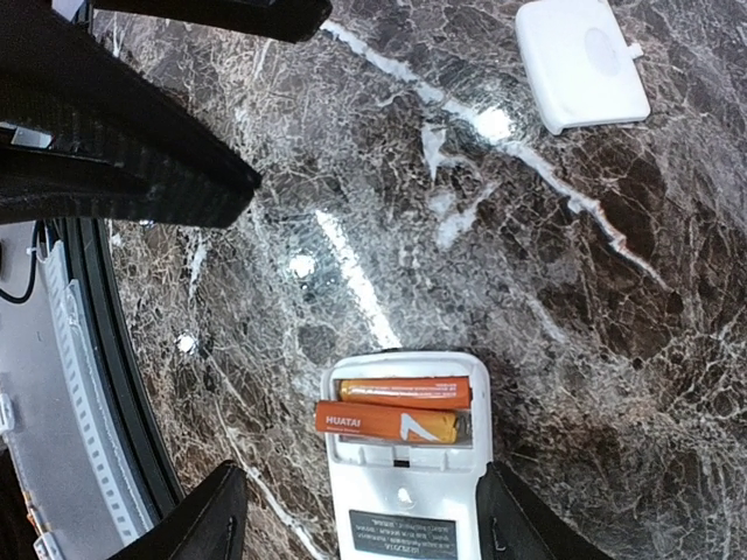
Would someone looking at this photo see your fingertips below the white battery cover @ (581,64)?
Yes

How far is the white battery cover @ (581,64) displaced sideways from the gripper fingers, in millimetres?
Right: 68 millimetres

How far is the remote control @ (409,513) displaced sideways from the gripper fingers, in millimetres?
Right: 14 millimetres

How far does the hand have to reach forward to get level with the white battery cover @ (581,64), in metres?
0.057 metres

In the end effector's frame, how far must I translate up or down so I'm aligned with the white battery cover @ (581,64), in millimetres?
Up: 105 millimetres

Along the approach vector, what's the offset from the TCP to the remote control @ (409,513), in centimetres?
0.6 centimetres

